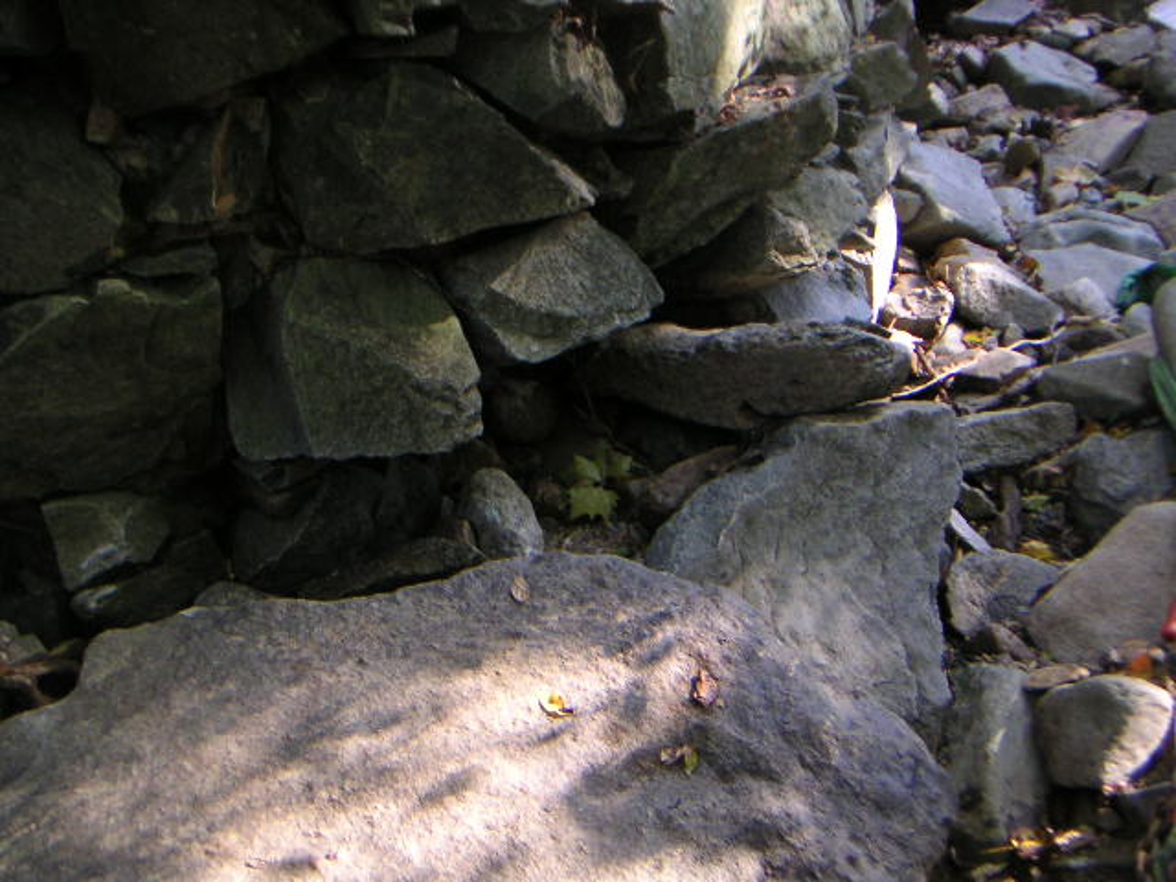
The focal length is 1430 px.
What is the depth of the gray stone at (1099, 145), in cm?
390.0
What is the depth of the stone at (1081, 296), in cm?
315.0
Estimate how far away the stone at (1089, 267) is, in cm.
360.0
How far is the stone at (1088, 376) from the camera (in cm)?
270.0
